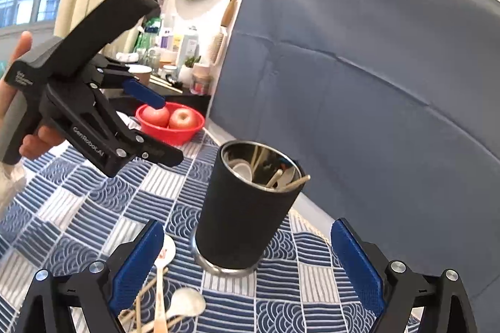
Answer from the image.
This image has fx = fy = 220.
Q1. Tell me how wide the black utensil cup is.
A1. ~93 millimetres

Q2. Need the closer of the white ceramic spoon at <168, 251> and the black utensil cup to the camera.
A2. the black utensil cup

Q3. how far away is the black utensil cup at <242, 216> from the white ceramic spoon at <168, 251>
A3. ~133 millimetres

